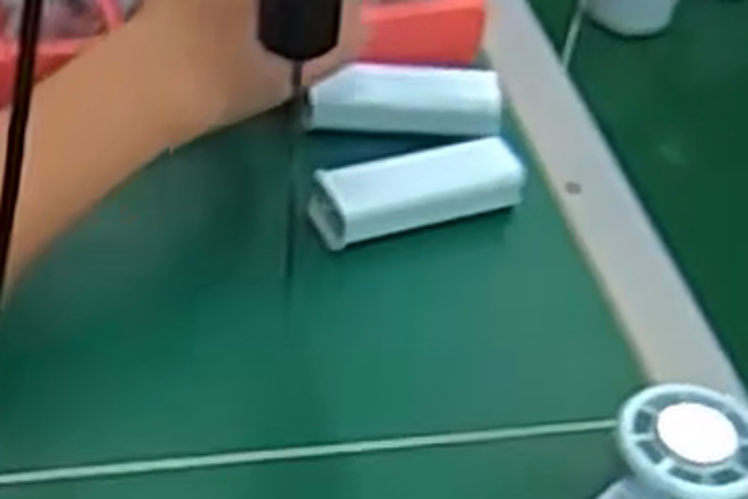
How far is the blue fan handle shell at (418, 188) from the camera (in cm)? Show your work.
Edges: (307, 215), (525, 171)
Physical size: about 11.0 cm
Size in pixels = sqrt((525 - 307)^2 + (215 - 171)^2) = 222 px
Focal length: about 1450 px
Distance = focal length * physical size / size in pixels = 1450 * 11.0 / 222 = 71.8 cm
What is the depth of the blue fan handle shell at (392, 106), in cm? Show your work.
Edges: (306, 98), (502, 106)
Physical size: about 10.5 cm
Size in pixels = sqrt((502 - 306)^2 + (106 - 98)^2) = 196 px
Distance = focal length * physical size / size in pixels = 1450 * 10.5 / 196 = 77.7 cm
